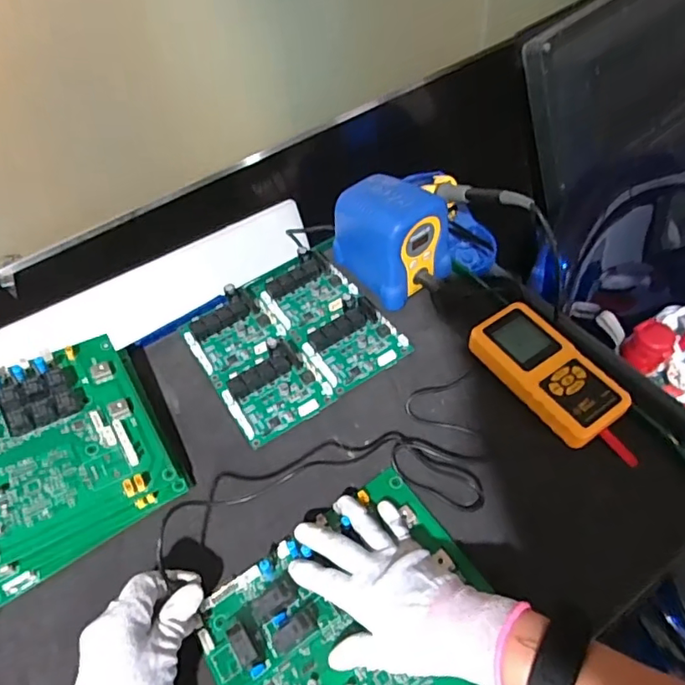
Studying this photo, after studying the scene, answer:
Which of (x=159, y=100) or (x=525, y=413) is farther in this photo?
(x=159, y=100)

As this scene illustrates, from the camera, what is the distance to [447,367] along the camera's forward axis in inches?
21.22

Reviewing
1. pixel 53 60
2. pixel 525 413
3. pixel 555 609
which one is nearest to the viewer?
pixel 555 609

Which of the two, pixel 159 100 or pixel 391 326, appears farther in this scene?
pixel 159 100

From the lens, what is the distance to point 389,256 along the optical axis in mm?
534

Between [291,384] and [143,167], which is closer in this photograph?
[291,384]

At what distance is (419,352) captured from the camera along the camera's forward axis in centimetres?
55.4

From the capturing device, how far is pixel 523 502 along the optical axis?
17.81 inches

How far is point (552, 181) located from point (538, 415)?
608 millimetres

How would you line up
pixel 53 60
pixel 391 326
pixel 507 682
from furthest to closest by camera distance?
pixel 53 60 → pixel 391 326 → pixel 507 682

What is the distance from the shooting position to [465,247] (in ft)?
2.19

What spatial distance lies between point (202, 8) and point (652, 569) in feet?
3.81

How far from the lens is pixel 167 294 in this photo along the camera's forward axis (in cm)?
85.6

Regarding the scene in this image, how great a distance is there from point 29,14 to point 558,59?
3.053ft

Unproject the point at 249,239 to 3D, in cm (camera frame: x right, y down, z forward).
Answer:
(-15.3, -17.1, 89.9)

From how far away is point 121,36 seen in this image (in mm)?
1024

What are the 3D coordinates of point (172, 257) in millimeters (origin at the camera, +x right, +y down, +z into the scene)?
(-280, -140, 892)

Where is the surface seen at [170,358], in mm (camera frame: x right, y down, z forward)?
(-181, 17, 569)

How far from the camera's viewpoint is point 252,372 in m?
0.54

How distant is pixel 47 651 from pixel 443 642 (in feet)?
1.01

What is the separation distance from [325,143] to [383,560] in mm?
951

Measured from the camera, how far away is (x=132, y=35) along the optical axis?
1024mm

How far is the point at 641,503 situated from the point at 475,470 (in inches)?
5.38
